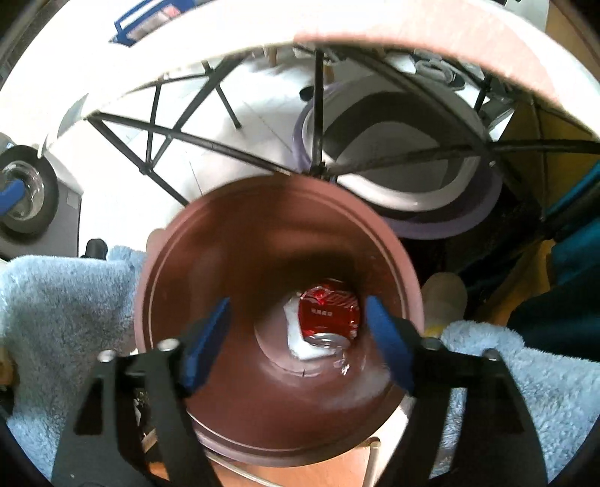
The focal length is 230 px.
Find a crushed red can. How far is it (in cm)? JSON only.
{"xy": [328, 310], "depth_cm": 32.0}
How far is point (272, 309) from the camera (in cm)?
37.9
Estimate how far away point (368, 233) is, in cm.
17.8
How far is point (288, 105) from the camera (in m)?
0.69
